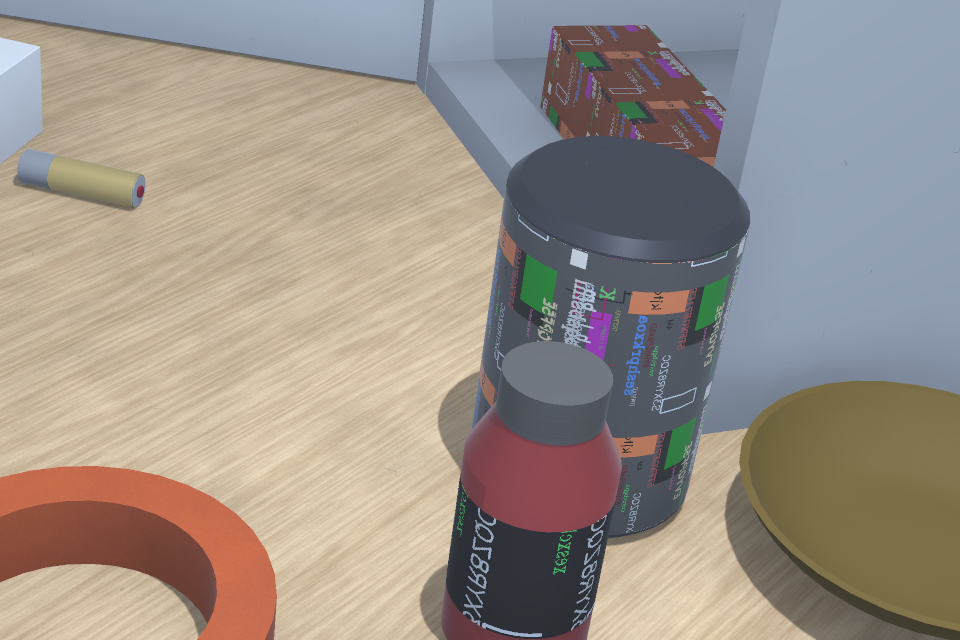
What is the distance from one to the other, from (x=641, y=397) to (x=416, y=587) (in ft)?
0.291

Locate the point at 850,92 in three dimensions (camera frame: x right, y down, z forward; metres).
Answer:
(0.117, -0.072, 0.511)

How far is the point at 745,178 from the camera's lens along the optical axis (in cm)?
51.5

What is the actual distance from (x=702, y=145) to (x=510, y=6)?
17.7 cm

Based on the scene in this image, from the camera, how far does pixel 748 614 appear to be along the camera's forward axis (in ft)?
1.623

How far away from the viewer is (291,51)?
0.791m

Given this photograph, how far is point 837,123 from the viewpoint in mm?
516

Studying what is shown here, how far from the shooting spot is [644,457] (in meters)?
0.497

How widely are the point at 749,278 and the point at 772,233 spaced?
0.018 m

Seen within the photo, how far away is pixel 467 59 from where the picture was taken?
2.571 ft

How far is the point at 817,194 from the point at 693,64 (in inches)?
11.66

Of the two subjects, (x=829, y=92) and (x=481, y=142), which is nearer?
(x=829, y=92)

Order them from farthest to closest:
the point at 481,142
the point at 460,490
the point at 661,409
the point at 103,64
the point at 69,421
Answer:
the point at 103,64 → the point at 481,142 → the point at 69,421 → the point at 661,409 → the point at 460,490

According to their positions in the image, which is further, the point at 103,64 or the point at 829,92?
the point at 103,64

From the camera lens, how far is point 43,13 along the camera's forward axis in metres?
0.798

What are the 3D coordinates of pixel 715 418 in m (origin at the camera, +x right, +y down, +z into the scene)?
(0.083, 0.035, 0.570)

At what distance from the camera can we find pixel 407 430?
0.554 metres

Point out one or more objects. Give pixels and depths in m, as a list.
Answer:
- battery (81, 178): 0.654 m
